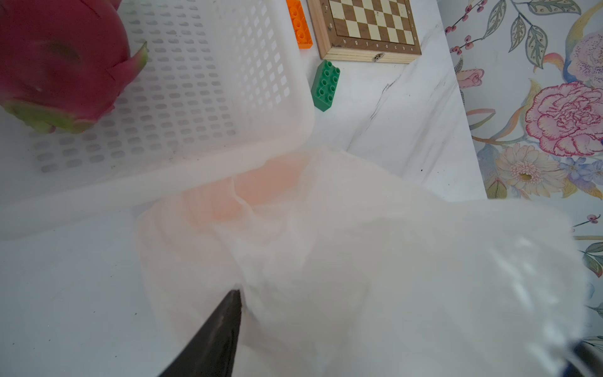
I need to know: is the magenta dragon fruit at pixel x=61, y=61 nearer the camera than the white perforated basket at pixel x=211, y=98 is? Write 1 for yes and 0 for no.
1
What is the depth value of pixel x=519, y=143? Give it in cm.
Maybe 54.2 cm.
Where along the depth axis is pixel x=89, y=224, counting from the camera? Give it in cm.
Pixel x=89, y=224 sits about 19.2 cm away.
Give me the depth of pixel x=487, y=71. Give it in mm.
Roughly 556 mm from the viewpoint.
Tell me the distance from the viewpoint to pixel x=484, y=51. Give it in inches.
Approximately 21.7 in.
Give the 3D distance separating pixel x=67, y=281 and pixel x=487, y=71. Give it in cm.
Close to 87.0 cm.
